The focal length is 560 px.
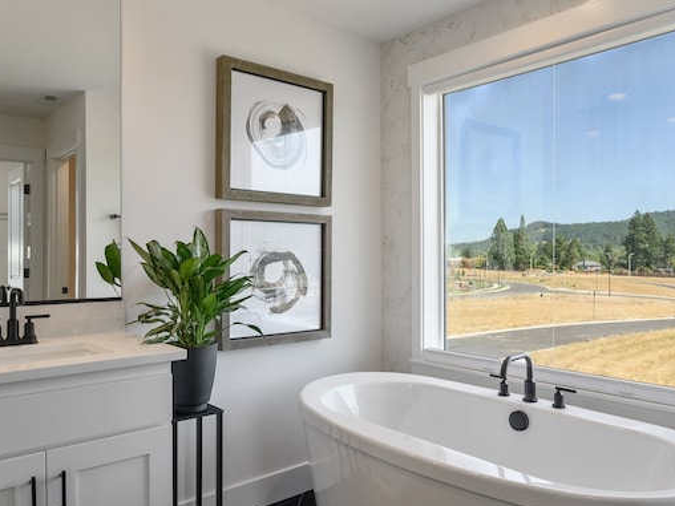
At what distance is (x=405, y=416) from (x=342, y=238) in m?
1.05

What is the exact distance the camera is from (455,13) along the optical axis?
2.93m

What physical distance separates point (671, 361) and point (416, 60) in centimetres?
200

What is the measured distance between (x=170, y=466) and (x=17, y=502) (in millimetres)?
463

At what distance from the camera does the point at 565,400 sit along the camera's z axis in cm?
247

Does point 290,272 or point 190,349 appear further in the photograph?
point 290,272

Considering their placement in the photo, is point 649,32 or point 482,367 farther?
point 482,367

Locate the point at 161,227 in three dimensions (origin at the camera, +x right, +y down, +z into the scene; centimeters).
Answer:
(-78, -11, 249)

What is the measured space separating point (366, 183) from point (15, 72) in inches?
71.2

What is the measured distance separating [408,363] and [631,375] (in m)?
1.20

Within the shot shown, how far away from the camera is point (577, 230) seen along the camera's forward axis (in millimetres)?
2543

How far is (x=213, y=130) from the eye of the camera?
8.74 feet

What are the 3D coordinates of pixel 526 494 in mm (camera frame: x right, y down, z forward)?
(511, 652, 1486)

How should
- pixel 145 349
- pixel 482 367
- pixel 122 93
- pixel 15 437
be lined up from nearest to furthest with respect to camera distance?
pixel 15 437 < pixel 145 349 < pixel 122 93 < pixel 482 367

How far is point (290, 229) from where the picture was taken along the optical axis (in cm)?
291

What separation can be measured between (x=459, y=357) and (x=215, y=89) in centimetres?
182

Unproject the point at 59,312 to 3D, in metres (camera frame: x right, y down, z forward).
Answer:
(-1.11, 0.24, 2.24)

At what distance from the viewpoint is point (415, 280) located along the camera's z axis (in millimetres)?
3119

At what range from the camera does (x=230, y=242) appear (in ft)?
8.75

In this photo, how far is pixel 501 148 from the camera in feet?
9.43

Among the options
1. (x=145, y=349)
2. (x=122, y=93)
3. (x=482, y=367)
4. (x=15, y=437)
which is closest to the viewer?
(x=15, y=437)

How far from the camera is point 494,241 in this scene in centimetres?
292
